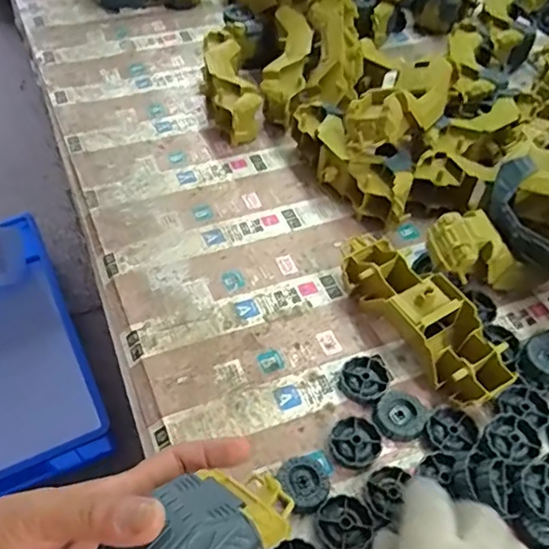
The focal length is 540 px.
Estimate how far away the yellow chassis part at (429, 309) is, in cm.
45.6
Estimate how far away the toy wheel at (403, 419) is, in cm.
41.9
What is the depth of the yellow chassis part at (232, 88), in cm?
64.5
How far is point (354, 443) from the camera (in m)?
0.401
